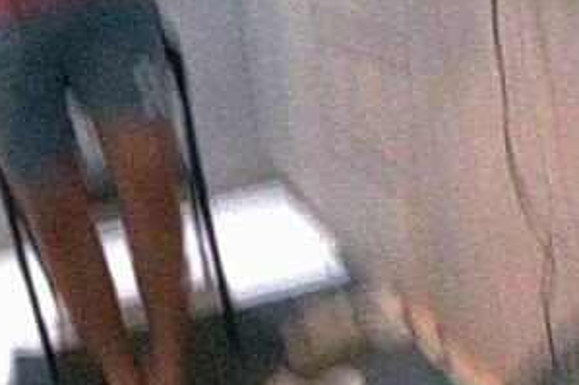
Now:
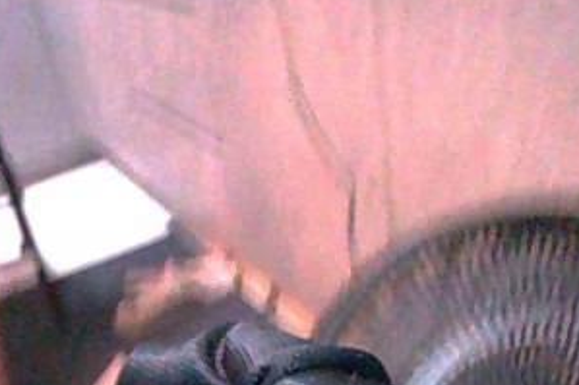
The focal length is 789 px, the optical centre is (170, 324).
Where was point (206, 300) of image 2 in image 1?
[382, 343]
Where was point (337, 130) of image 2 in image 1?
[543, 194]
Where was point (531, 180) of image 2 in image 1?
out of view
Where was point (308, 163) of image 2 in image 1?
[506, 222]
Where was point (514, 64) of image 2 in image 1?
out of view
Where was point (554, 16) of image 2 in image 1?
out of view
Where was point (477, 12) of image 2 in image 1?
out of view
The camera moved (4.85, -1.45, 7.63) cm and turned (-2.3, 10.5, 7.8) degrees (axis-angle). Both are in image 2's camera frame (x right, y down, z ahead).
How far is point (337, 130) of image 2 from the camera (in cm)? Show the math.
In image 1: (543, 194)
Lens distortion: small
With the camera's turn undone = (543, 194) rotated by (2.3, -10.5, -7.8) degrees = (360, 133)
Disparity in x = 360 - 337 = 23 px
Pixels from centre = 360 - 170 = 190 px
Depth = (focal length × move right - pixels from centre × move ahead) / disparity = (789 × 4.85 - 190 × 7.63) / 23 = (3826.65 - 1449.7) / 23 = 2376.95 / 23 = 103.3 cm
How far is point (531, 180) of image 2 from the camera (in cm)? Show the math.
In image 1: out of view, so can't triangulate
Depth ≈ 73.1 cm
